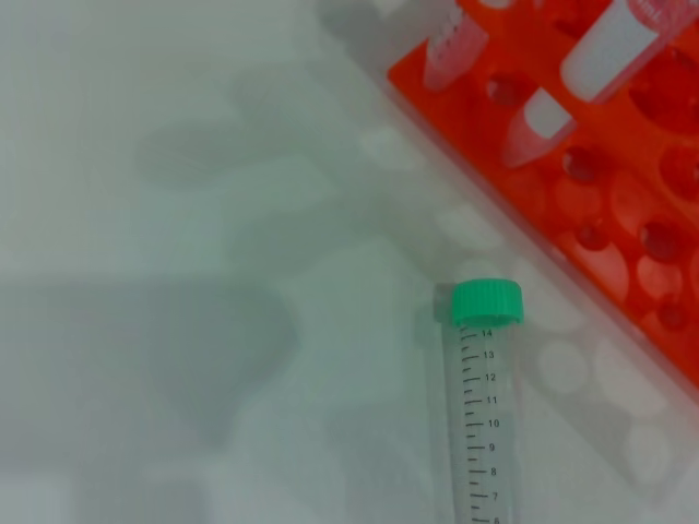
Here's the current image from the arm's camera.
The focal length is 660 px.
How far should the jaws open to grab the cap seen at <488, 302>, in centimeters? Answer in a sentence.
Width-wise, the cap seen at <488, 302> comes in at 1.9 centimeters.

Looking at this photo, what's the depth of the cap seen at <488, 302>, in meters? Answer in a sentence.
From where the picture was taken, the cap seen at <488, 302> is about 0.182 meters away.

